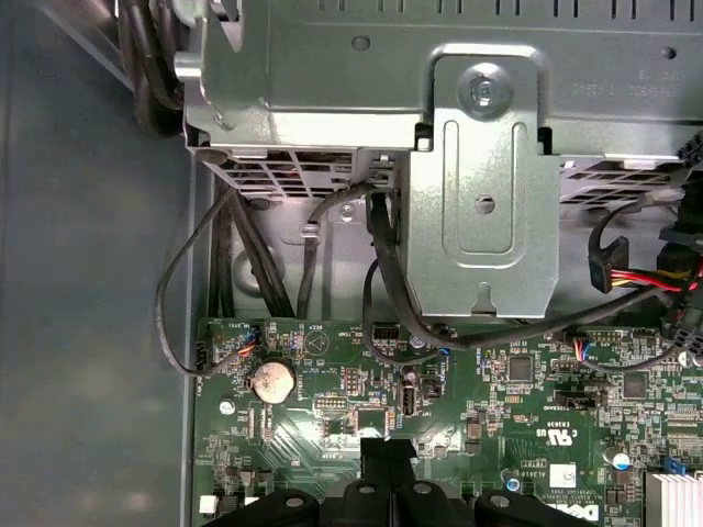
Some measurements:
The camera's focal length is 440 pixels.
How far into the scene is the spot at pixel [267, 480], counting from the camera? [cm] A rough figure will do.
roughly 21 centimeters
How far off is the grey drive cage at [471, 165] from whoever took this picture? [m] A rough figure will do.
roughly 0.14 meters
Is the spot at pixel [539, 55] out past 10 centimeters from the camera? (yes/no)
yes
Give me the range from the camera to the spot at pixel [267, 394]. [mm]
roughly 211 millimeters
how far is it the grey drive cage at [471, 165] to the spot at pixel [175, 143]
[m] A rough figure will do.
roughly 0.13 meters
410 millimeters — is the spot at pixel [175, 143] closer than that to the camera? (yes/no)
yes
